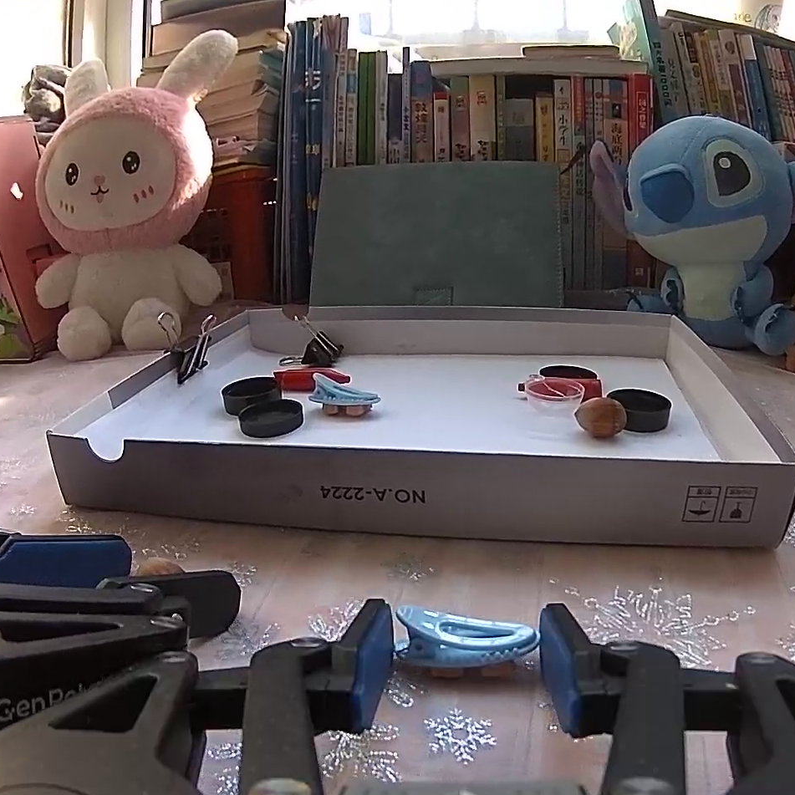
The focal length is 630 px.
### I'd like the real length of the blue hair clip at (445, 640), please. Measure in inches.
1.2 in

